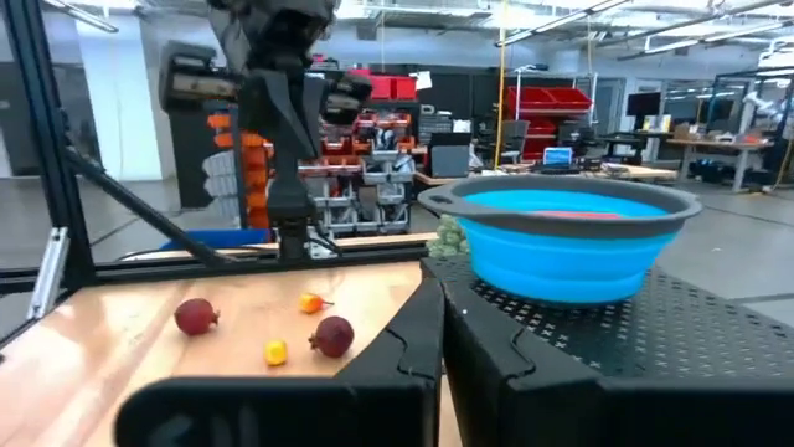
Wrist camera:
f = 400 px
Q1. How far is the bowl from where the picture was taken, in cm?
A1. 26.0

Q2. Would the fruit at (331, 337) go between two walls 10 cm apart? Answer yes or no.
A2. yes

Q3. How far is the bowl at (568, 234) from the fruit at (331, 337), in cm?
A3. 31.6

